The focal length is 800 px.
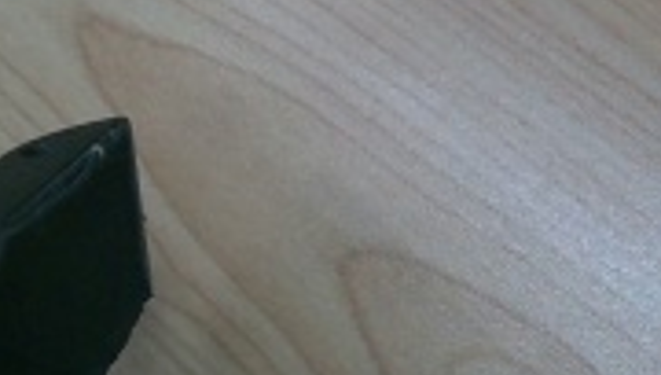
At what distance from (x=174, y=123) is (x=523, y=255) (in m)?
0.055

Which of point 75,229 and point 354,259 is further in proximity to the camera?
point 354,259

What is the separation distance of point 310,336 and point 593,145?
47 millimetres

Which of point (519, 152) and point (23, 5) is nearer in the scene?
point (519, 152)

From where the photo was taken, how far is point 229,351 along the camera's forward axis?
0.112 metres

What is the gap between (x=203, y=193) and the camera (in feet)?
0.392

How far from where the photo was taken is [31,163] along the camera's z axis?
83mm

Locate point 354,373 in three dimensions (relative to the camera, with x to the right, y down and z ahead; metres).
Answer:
(0.004, 0.024, 0.108)

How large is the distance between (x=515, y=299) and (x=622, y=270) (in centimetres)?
1.5

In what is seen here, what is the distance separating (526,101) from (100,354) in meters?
0.065

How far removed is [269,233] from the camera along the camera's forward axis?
0.381 ft

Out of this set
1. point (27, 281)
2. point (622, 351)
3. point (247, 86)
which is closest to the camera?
point (27, 281)

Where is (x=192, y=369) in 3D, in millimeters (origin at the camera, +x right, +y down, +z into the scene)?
(-17, 23, 112)

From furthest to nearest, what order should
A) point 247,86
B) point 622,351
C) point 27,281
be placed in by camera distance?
point 247,86 → point 622,351 → point 27,281

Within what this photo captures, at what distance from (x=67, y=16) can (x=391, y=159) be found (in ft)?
0.189

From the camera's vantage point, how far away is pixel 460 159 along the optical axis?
0.375ft

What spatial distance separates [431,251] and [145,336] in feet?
0.130

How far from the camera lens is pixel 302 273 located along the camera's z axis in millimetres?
113

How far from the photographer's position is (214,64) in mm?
126

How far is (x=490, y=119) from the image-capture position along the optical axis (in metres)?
0.115

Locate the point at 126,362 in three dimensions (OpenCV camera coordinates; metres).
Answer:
(-0.026, 0.022, 0.114)

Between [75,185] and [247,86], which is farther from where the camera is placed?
[247,86]

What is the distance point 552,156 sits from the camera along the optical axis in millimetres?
112
